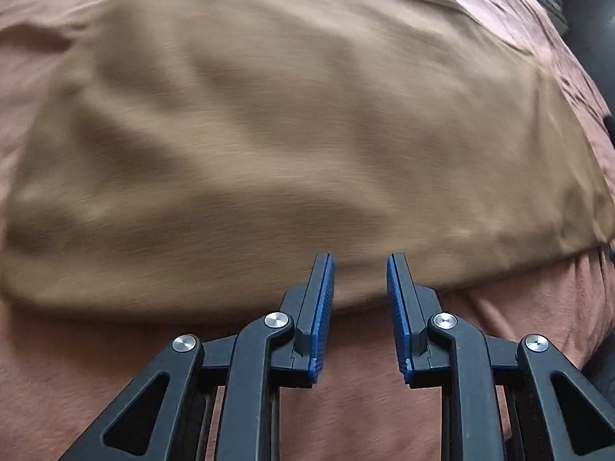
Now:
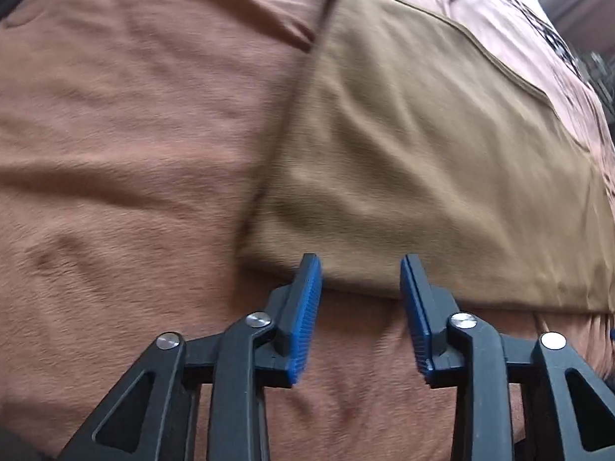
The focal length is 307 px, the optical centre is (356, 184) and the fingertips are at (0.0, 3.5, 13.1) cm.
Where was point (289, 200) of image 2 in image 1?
[17, 225]
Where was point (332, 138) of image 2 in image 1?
[66, 139]
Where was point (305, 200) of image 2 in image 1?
[32, 220]
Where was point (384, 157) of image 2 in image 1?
[128, 136]
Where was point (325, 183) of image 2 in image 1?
[53, 195]
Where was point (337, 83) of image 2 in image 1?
[86, 72]
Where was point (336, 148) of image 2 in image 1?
[70, 149]
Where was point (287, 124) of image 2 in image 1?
[29, 141]
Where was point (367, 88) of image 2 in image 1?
[122, 61]
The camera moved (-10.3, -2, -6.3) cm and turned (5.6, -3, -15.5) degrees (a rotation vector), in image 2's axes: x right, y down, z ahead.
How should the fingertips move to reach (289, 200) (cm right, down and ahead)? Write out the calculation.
Match in image 1: (17, 225)
Lens distortion: too large to triangulate
Estimated depth ≈ 13.7 cm
Right of the camera = (x - centre x) · depth / focal length = (289 - 356) · 13.7 / 307 = -3.0 cm
Down from the camera = (y - centre y) · depth / focal length = (200 - 184) · 13.7 / 307 = 0.7 cm
From the fingertips = (right, down, depth) - fingertips = (-3.0, 0.7, 13.7) - (0.0, 3.5, 13.1) = (-3.0, -2.8, 0.6) cm
Between the fingers? no
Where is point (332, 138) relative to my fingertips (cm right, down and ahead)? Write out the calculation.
Match in image 1: (66, 139)
Lens distortion: too large to triangulate
Estimated depth ≈ 16.6 cm
Right of the camera = (x - centre x) · depth / focal length = (332 - 356) · 16.6 / 307 = -1.3 cm
Down from the camera = (y - centre y) · depth / focal length = (138 - 184) · 16.6 / 307 = -2.5 cm
From the fingertips = (right, down, depth) - fingertips = (-1.3, -2.5, 16.6) - (0.0, 3.5, 13.1) = (-1.3, -6.0, 3.5) cm
Between the fingers? no
